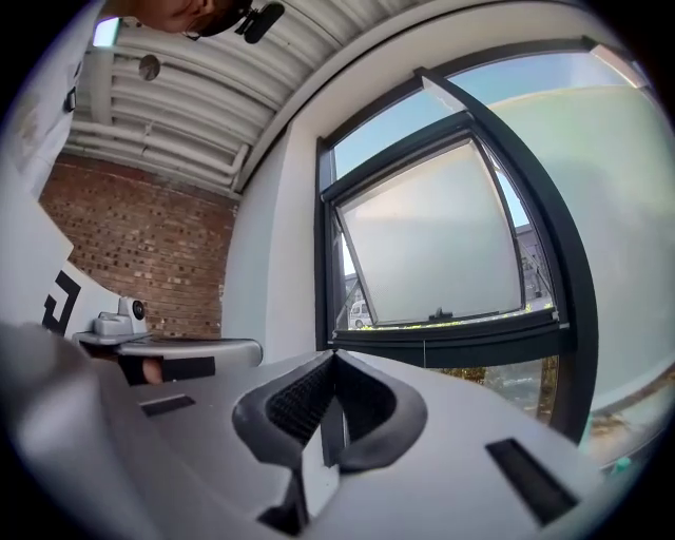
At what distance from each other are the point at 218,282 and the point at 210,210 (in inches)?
29.08

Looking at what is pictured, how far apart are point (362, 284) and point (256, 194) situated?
38.00 inches

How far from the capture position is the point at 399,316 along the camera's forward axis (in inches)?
33.49

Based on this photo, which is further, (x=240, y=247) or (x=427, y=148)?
(x=240, y=247)

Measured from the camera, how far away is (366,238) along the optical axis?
34.71 inches

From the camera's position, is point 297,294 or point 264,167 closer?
point 297,294

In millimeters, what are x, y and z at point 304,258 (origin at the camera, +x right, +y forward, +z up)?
(-161, 752, 65)

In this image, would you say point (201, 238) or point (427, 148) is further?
point (201, 238)

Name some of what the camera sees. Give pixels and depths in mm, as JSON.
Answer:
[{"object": "sash", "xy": [438, 236], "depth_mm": 664}]

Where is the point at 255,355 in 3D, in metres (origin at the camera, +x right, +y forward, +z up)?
(-0.063, 0.106, -0.064)

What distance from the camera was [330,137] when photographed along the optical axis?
1.041 meters

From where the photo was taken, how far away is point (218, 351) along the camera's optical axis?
0.085 meters

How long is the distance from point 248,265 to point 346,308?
0.577 metres

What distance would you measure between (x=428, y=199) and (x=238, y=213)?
5.345 feet

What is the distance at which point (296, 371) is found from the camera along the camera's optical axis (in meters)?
0.074

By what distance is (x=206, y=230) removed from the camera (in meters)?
1.253

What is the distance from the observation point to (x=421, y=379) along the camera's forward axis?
2.44 inches

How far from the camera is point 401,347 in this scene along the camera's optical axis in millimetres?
470
